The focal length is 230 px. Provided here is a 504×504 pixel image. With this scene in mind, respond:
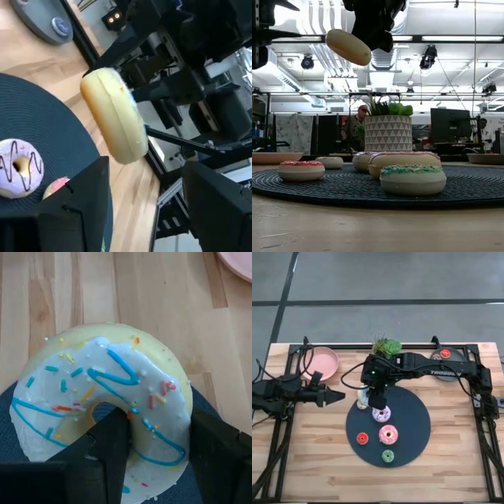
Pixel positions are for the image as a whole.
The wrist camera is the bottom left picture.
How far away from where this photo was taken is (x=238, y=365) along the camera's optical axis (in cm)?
31.3

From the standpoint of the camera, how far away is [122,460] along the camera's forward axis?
8.1 cm

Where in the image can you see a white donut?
[102,403]

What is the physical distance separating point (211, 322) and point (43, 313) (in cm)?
25.7

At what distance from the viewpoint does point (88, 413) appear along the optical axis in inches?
3.86

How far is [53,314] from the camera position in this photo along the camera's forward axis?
356 mm

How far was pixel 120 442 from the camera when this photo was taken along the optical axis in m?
0.077

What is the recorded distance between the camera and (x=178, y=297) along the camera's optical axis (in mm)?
344

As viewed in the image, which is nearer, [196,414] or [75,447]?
[75,447]

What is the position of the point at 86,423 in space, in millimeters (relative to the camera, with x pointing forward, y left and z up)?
(101, 17, -20)

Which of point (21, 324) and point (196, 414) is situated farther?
point (21, 324)

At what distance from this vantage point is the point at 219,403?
0.304m

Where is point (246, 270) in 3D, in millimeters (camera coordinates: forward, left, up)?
(336, -185, 165)

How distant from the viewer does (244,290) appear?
0.336 meters

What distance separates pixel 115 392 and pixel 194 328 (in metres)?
0.278

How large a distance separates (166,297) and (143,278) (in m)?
0.048

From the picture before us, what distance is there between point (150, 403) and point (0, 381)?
0.320 meters

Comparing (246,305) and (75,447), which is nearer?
(75,447)
